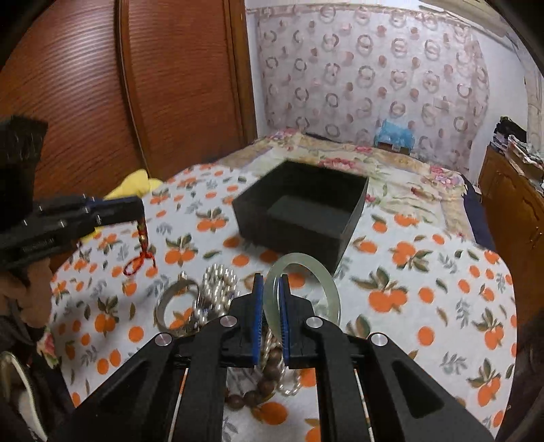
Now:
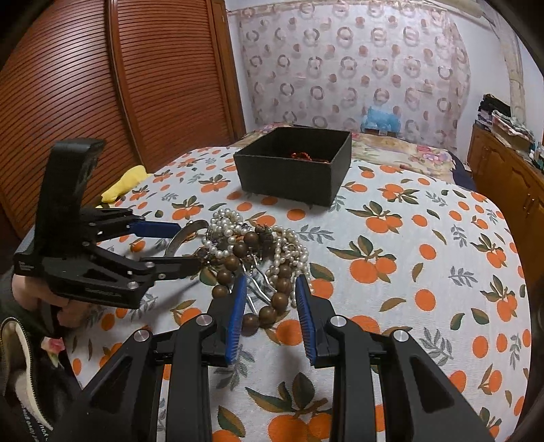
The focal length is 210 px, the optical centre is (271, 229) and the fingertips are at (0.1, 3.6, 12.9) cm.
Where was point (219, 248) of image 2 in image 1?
[209, 318]
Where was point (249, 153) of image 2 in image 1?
[250, 197]
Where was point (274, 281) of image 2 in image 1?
[263, 366]
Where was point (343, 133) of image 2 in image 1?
[359, 179]
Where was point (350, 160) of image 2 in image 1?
[362, 207]
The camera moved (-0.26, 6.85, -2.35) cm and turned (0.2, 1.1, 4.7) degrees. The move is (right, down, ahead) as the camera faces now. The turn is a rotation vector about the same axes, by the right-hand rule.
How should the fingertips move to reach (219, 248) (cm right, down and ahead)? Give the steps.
Same point in image 1: (209, 318)
Lens distortion: too large to triangulate
Depth ≈ 19.4 cm
Right of the camera = (x - centre x) · depth / focal length = (219 - 271) · 19.4 / 210 = -4.8 cm
Down from the camera = (y - centre y) · depth / focal length = (248 - 229) · 19.4 / 210 = 1.8 cm
Offset = (right, down, depth) - fingertips = (-4.8, 1.8, 19.4) - (0.1, 3.6, 12.9) = (-4.9, -1.8, 6.5) cm
Between the fingers? no
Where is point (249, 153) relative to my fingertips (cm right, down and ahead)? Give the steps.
Same point in image 1: (250, 197)
Lens distortion: too large to triangulate
Depth ≈ 28.1 cm
Right of the camera ≈ -3.0 cm
Down from the camera ≈ -10.7 cm
Offset = (right, down, depth) - fingertips = (-3.0, -10.7, 28.1) - (0.1, 3.6, 12.9) = (-3.1, -14.3, 15.2) cm
Between the fingers? no
